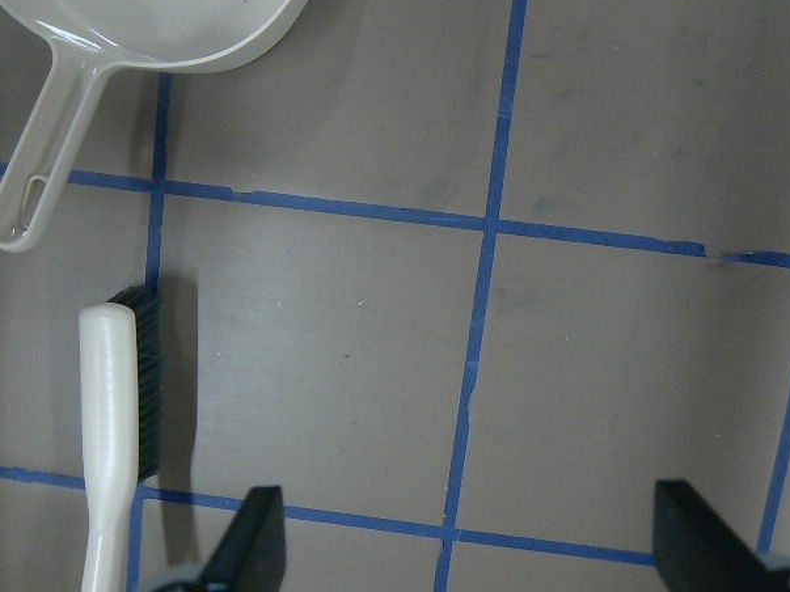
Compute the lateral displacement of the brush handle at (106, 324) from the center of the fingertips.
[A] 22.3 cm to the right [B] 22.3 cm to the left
B
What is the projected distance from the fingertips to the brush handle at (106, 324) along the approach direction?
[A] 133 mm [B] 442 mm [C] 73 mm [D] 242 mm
D
